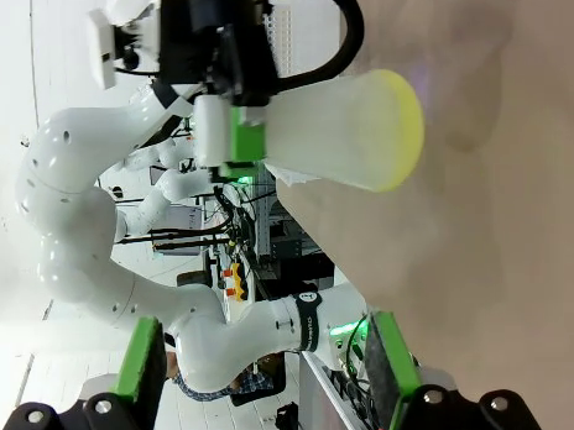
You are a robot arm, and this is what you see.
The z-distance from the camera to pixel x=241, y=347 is 31.9 in.
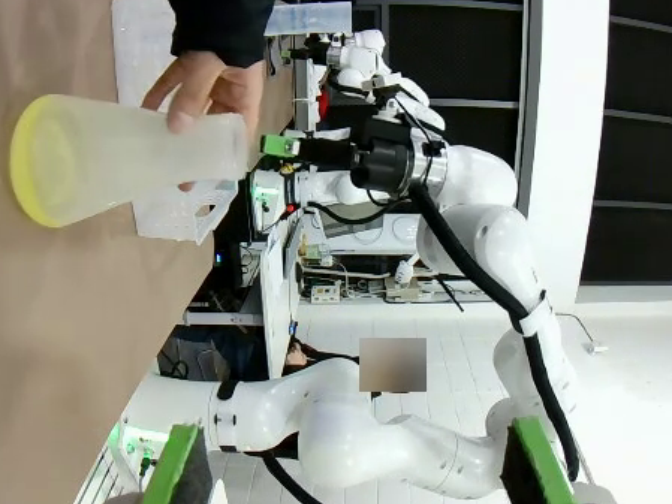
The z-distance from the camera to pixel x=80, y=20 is 16.8 in.
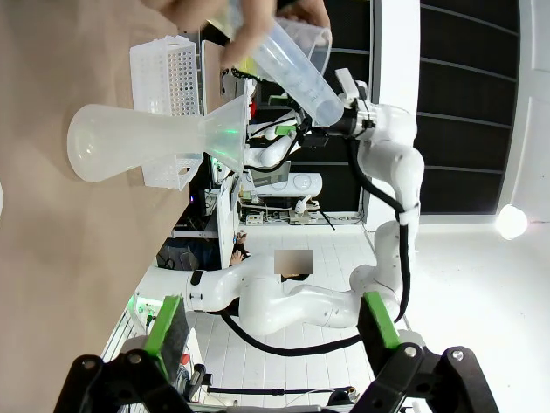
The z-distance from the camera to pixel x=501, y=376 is 89.7 in.
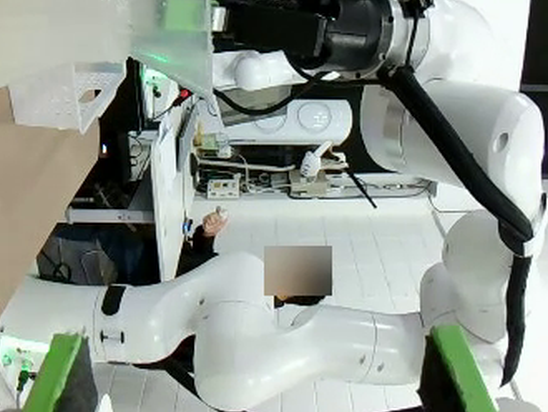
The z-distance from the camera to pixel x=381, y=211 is 198.9 in.
